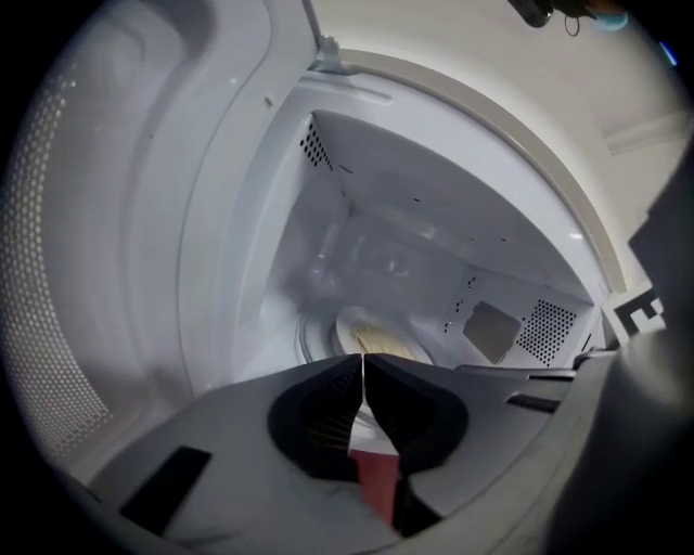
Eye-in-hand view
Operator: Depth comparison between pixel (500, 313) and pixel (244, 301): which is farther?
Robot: pixel (500, 313)
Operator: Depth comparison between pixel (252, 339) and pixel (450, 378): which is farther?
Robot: pixel (252, 339)
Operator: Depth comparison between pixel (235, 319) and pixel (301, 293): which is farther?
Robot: pixel (301, 293)
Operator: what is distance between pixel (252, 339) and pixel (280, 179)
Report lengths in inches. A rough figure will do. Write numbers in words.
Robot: four inches
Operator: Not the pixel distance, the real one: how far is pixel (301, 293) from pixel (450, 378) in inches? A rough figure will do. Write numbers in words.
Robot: eight inches
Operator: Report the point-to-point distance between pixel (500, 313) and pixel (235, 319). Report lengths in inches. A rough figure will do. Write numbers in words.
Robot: twelve inches
